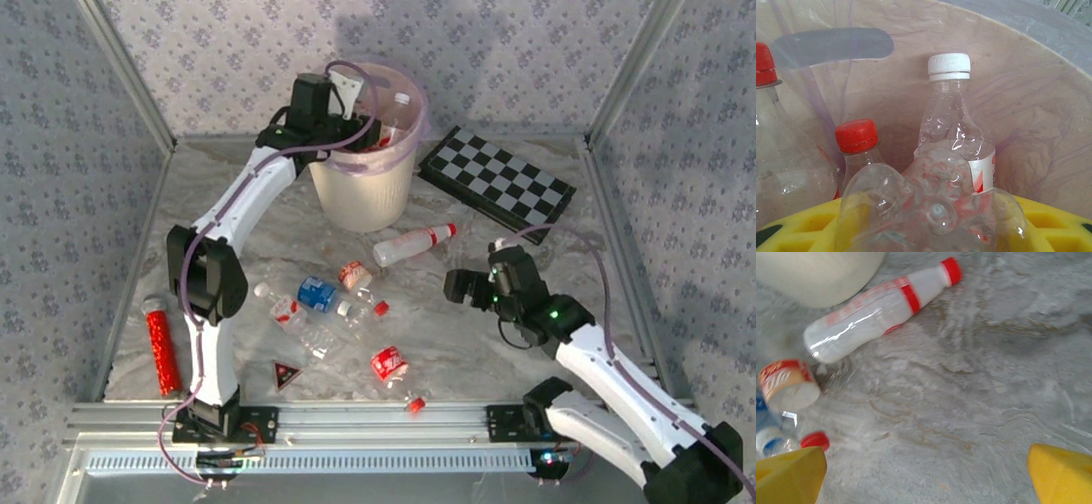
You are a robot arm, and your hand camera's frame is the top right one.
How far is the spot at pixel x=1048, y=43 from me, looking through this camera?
0.129 meters

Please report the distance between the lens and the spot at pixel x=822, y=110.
0.198 meters

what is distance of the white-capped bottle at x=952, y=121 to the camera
0.152 meters

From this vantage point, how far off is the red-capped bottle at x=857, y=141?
0.151 meters

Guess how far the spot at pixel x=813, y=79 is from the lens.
0.173 meters

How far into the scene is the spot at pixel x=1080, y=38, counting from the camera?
0.119 meters

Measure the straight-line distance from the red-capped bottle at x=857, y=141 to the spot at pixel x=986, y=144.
0.094 meters

